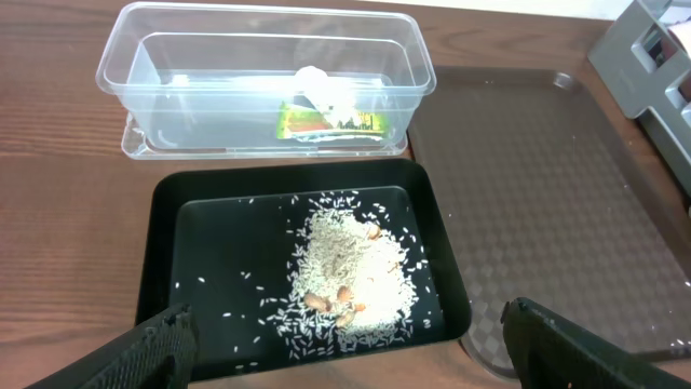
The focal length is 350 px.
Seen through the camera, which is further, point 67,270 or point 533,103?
point 533,103

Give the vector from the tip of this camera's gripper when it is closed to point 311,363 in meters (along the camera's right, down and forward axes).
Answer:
(-0.030, 0.107, 0.197)

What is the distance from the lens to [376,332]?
316mm

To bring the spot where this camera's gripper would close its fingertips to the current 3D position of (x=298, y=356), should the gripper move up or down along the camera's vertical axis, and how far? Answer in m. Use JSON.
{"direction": "down", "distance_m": 0.104}

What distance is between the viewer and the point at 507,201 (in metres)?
0.409

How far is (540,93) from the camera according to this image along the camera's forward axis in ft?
1.710

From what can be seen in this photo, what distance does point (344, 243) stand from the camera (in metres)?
0.356

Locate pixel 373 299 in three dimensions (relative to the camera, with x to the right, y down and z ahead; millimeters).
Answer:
(23, 98, 330)

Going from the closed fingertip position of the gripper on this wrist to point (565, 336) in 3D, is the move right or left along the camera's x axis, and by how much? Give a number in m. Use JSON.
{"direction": "right", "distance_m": 0.046}

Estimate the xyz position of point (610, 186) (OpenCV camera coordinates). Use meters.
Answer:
(0.333, -0.011, 0.441)

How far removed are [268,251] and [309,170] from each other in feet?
0.302

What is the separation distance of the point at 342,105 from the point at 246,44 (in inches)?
6.11

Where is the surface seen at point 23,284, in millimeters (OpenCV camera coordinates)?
(-285, 79, 305)

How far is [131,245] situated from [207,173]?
0.100 metres

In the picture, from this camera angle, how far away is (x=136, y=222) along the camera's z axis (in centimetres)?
34.7

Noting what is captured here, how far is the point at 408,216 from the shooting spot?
38.4cm

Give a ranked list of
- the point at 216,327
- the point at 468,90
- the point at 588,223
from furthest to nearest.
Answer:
the point at 468,90, the point at 588,223, the point at 216,327

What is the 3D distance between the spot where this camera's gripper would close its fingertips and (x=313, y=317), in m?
0.236

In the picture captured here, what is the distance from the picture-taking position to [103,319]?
298mm

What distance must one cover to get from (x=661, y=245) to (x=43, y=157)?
699 mm

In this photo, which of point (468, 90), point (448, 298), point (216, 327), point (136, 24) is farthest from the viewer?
point (468, 90)

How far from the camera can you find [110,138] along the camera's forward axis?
396 mm

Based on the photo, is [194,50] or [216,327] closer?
[216,327]

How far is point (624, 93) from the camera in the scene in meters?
0.524

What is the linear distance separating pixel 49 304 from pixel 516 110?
0.575 metres

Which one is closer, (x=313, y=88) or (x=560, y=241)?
(x=313, y=88)

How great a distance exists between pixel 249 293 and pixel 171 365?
0.248 meters
